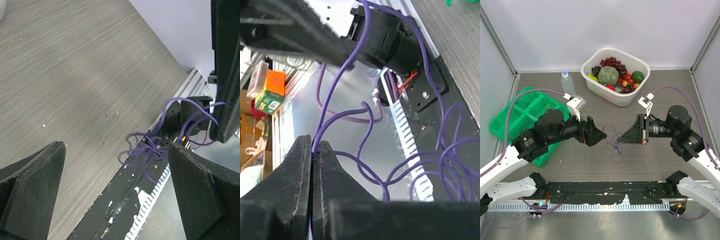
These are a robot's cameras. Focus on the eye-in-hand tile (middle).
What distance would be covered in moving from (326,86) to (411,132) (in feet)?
1.12

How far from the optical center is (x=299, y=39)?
0.557 ft

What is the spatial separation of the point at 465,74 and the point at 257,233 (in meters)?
0.51

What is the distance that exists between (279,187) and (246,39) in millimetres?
132

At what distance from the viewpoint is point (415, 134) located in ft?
1.80

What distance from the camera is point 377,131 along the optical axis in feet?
2.05

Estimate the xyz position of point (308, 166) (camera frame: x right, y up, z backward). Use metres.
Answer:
(-0.016, -0.014, -0.103)

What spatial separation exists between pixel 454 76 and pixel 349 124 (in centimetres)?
25.8

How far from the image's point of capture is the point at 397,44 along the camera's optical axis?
1.749 ft

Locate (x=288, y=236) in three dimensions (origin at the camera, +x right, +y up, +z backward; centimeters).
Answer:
(-1.1, -1.7, -4.9)

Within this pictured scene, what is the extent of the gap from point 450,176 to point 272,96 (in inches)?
26.02

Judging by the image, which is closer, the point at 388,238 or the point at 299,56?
the point at 388,238

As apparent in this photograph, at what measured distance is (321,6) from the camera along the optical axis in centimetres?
49.9

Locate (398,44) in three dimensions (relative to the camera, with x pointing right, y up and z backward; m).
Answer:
(0.061, 0.121, -0.536)

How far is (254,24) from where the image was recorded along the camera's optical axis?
7.33 inches

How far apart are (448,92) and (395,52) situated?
0.337ft

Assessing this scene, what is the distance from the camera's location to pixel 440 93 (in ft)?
1.73

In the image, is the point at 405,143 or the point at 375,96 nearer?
the point at 405,143

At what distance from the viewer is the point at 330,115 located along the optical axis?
30.39 inches

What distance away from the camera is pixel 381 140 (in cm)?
61.3

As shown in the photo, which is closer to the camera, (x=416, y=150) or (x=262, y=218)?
(x=262, y=218)

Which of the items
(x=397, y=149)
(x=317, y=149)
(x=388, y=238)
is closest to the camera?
(x=388, y=238)

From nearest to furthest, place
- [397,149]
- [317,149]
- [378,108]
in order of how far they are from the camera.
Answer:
1. [317,149]
2. [397,149]
3. [378,108]
